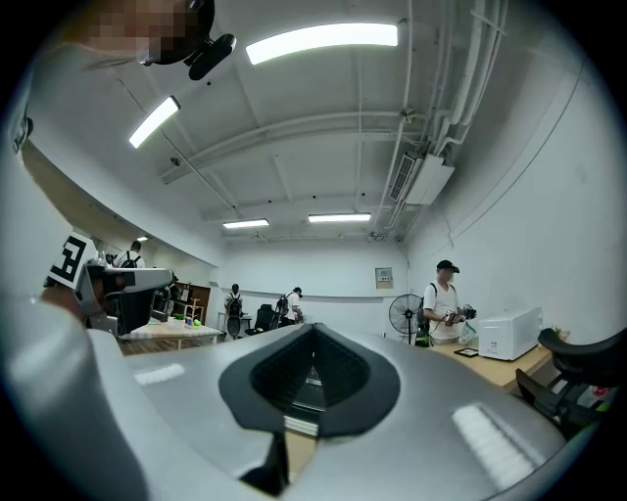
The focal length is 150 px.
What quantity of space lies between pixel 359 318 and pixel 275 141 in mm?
4282

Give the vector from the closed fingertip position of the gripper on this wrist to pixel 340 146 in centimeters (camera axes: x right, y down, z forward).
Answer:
(46.4, -174.3, 197.8)

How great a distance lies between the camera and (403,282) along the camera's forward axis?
3.645 metres

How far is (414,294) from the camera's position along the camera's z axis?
322.1 cm

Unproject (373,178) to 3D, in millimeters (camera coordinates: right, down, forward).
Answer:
(1206, -1406, 2607)

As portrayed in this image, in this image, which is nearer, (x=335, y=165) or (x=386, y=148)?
(x=386, y=148)

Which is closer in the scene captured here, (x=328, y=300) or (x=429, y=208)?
(x=429, y=208)

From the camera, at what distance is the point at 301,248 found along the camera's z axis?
4464 millimetres

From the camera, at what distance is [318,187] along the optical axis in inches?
116.65

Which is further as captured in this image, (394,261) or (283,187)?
(394,261)

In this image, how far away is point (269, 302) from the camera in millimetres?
4076

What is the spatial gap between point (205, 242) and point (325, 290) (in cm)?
392.9

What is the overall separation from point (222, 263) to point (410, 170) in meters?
5.656

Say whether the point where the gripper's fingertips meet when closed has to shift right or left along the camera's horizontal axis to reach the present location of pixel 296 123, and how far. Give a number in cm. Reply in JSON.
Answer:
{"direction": "left", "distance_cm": 23.1}

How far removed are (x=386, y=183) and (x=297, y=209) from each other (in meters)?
2.211

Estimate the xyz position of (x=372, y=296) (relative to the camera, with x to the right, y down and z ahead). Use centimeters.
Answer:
(162.1, 123.9, 369.6)

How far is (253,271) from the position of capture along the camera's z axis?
4.451 metres

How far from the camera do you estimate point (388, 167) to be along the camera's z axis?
2331mm

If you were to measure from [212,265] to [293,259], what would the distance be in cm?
279.1

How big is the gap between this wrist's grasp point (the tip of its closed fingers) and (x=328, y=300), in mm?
4045

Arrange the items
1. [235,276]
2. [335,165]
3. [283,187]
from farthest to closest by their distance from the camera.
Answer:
[235,276] > [283,187] > [335,165]

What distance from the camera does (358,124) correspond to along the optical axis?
173.7cm

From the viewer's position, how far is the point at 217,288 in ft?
14.373

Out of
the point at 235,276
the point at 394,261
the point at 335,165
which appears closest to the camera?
the point at 335,165

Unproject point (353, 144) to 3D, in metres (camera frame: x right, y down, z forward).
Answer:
(0.656, -1.701, 2.025)

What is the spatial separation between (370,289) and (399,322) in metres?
1.239

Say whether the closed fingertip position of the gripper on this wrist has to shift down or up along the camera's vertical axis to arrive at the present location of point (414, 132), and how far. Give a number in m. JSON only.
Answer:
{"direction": "up", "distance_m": 1.703}
